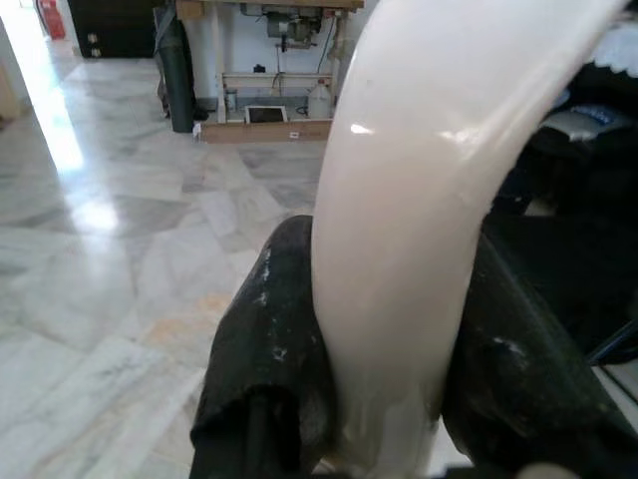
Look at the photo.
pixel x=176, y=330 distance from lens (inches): 42
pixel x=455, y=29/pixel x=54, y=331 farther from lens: pixel x=54, y=331
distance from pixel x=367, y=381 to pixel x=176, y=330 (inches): 44
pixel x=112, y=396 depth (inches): 36
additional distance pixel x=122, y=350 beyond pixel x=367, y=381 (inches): 38
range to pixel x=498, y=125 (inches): 3
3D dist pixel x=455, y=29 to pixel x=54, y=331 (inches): 50
